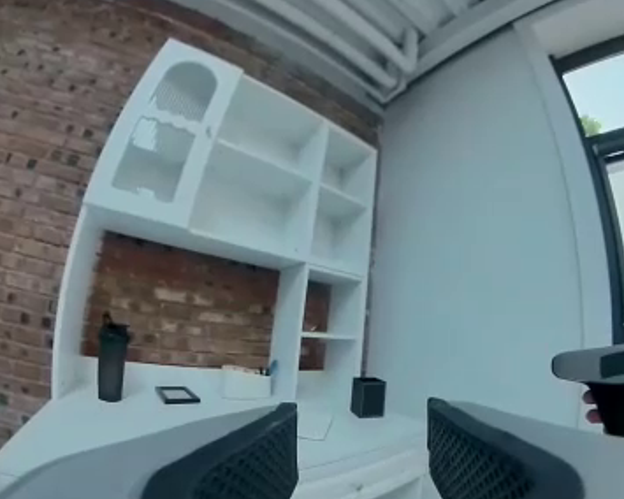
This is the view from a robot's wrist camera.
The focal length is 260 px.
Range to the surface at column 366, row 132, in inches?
66.9 in
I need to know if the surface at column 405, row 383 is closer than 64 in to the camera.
yes
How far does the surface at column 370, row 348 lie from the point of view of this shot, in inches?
53.7 in
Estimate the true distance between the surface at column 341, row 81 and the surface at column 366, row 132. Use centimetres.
37.9 cm
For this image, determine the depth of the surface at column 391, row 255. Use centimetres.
141.4 cm
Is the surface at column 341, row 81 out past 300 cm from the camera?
no
